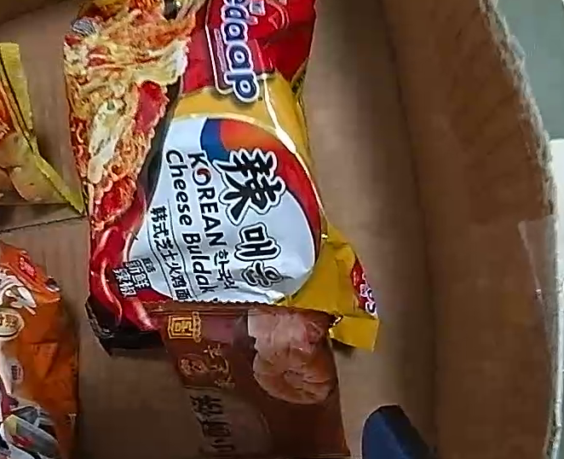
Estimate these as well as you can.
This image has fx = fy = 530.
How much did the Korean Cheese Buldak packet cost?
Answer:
I can't tell its price from the photo.
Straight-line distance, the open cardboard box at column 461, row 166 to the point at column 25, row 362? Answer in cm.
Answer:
~17.7 cm
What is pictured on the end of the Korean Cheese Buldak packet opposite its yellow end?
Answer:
Noodles in red sauce
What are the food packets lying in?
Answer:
A cardboard box
